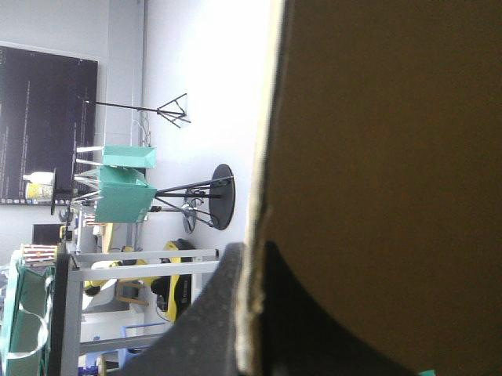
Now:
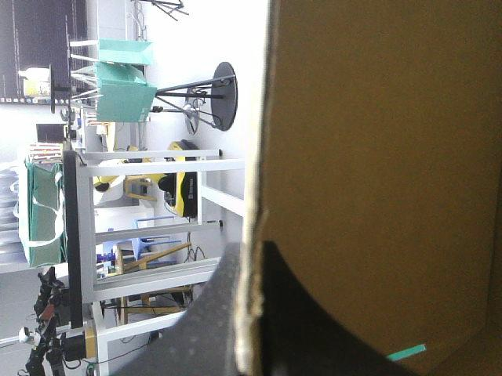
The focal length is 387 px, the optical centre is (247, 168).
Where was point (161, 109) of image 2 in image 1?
[160, 208]
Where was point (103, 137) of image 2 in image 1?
[99, 237]
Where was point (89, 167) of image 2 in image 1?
[81, 270]
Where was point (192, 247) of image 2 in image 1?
hidden
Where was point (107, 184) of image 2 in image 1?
[97, 287]
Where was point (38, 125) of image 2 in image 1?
[35, 226]
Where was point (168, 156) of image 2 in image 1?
[163, 256]
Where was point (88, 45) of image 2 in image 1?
[93, 151]
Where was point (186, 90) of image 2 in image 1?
[185, 190]
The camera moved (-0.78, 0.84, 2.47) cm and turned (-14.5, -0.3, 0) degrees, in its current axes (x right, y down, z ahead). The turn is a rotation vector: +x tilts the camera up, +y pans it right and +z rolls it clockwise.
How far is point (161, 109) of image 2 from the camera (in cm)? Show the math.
Same point in image 1: (160, 208)
Lens distortion: small
Without the rotation = (160, 208) rotated by (14.5, 0.3, 0) degrees = (162, 109)
Parallax in x = 162 - 161 = 1 px, too small to triangulate
Depth by eye ≈ 311.7 cm
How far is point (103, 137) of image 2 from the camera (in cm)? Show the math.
Same point in image 1: (99, 237)
Lens distortion: small
Without the rotation = (99, 237) rotated by (14.5, 0.3, 0) degrees = (103, 138)
Parallax in y = 138 - 137 = 1 px, too small to triangulate
Depth by eye ≈ 344.6 cm
